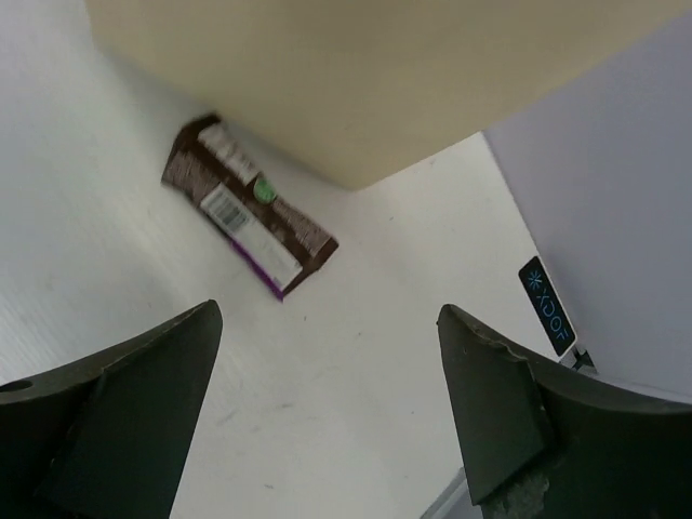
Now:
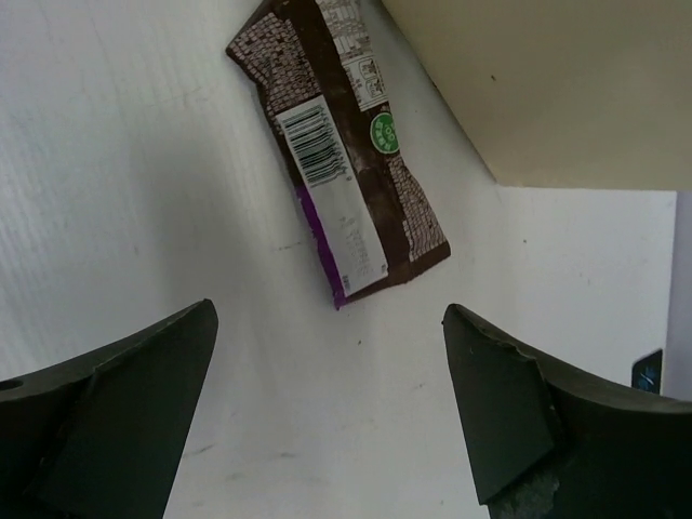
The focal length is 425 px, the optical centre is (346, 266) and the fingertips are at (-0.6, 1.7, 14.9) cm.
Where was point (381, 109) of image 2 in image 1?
[257, 178]
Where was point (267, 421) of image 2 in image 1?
[264, 385]
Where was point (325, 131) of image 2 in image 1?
[230, 201]
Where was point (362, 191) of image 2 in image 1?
[265, 226]
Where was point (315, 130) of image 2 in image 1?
[224, 202]
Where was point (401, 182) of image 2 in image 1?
[284, 213]
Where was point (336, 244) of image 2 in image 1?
[261, 261]
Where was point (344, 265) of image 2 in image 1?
[271, 271]
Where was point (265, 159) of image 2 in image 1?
[203, 229]
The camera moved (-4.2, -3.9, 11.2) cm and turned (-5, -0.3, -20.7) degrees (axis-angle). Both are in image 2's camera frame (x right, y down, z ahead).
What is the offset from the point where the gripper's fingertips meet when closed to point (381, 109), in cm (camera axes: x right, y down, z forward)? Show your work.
Match in image 1: (257, 178)
Lens distortion: small
Without the rotation = (257, 178) rotated by (5, 0.3, 20.7) degrees = (302, 113)
Shift in x = 302 − 381 = -79 px
Pixels from centre = 302 − 346 = -44 px
Depth = (focal length × move right − pixels from centre × move ahead) ÷ shift = (425 × (-4.2) − (-44) × 11.2) ÷ (-79) = (-1785 − (-492.8)) ÷ (-79) = -1292.2 ÷ (-79) = 16.4 cm
Right of the camera = (x − centre x) × depth ÷ focal length = (381 − 346) × 16.4 ÷ 425 = 1.4 cm
Down from the camera = (y − centre y) × depth ÷ focal length = (109 − 266) × 16.4 ÷ 425 = -6.1 cm
Offset = (right, down, depth) − fingertips = (1.4, -6.1, 16.4) − (-0.6, 1.7, 14.9) = (2.0, -7.8, 1.5) cm
Between the fingers? no
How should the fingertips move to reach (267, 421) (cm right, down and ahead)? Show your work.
Match in image 1: (264, 385)
Lens distortion: small
Without the rotation = (264, 385) rotated by (5, 0.3, 20.7) degrees = (238, 311)
Shift in y = 311 − 421 = -110 px
Pixels from centre = 311 − 266 = 45 px
Depth = (focal length × move down − pixels from centre × move ahead) ÷ shift = (425 × (-3.9) − 45 × 11.2) ÷ (-110) = (-1657.5 − 504) ÷ (-110) = -2161.5 ÷ (-110) = 19.6 cm
Right of the camera = (x − centre x) × depth ÷ focal length = (267 − 346) × 19.6 ÷ 425 = -3.6 cm
Down from the camera = (y − centre y) × depth ÷ focal length = (421 − 266) × 19.6 ÷ 425 = 7.1 cm
Offset = (right, down, depth) − fingertips = (-3.6, 7.1, 19.6) − (-0.6, 1.7, 14.9) = (-3.0, 5.4, 4.7) cm
Between the fingers? no
